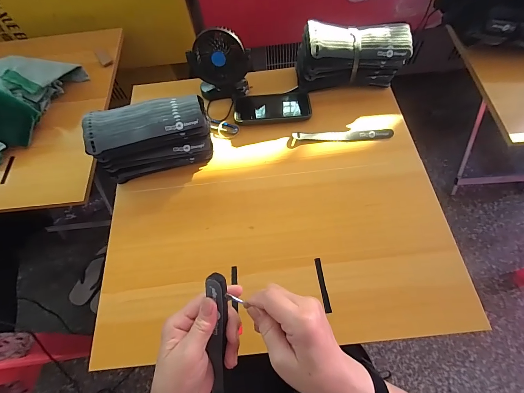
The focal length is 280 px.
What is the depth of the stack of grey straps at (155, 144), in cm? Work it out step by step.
Endpoints: (85, 152), (210, 127)
True size ≈ 23.9 cm
Apparent size = √((210 − 85)² + (152 − 127)²) = 127 px
Distance from the camera = focal length × true size ÷ apparent size = 280 × 23.9 ÷ 127 = 52.7 cm
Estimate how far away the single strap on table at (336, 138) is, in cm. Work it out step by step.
Endpoints: (290, 139), (394, 132)
True size ≈ 21.0 cm
Apparent size = √((394 − 290)² + (139 − 132)²) = 104 px
Distance from the camera = focal length × true size ÷ apparent size = 280 × 21.0 ÷ 104 = 56.5 cm
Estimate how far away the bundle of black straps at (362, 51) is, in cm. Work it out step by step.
Endpoints: (296, 53), (411, 57)
True size ≈ 24.3 cm
Apparent size = √((411 − 296)² + (57 − 53)²) = 115 px
Distance from the camera = focal length × true size ÷ apparent size = 280 × 24.3 ÷ 115 = 59.2 cm
